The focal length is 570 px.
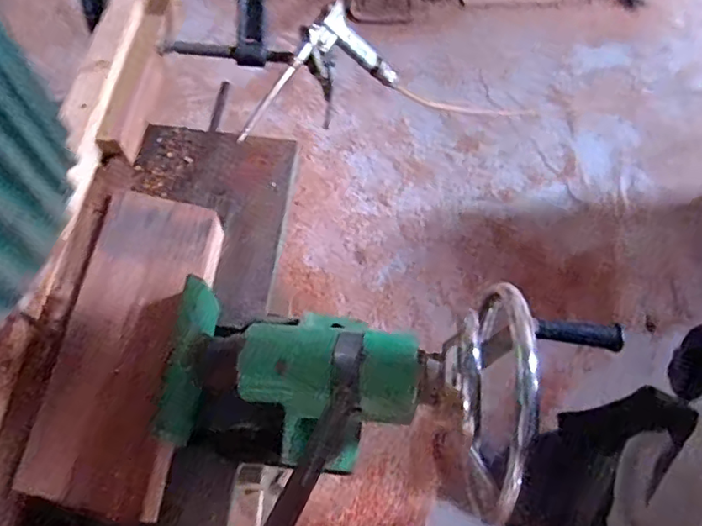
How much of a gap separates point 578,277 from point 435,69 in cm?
75.9

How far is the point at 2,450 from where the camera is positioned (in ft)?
1.397

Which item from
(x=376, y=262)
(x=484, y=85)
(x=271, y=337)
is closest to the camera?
(x=271, y=337)

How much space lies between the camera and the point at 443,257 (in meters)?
1.514

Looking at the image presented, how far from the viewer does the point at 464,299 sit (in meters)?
1.454

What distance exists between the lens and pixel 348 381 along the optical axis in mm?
420

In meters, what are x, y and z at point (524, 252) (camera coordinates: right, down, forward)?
(0.491, -0.030, 1.610)

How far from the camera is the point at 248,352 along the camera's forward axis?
0.431 metres

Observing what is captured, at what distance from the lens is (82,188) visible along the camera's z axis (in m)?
0.517

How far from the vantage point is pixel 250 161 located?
592 millimetres

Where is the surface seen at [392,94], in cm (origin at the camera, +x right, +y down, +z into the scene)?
(11.9, -49.1, 164.1)

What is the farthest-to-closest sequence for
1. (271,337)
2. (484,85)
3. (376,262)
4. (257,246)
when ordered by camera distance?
(484,85), (376,262), (257,246), (271,337)

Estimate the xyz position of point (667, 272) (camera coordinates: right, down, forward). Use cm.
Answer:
(88.4, 2.7, 158.5)

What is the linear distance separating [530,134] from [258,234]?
4.070 feet

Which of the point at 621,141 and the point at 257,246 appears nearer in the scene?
the point at 257,246

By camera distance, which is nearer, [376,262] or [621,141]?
[376,262]

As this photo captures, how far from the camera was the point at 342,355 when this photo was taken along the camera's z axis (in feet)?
1.366

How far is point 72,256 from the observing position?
497 millimetres

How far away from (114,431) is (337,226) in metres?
1.075

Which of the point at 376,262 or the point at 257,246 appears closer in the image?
the point at 257,246

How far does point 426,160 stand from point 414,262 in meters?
0.311

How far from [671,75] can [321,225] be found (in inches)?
48.98

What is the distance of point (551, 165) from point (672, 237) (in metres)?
0.386
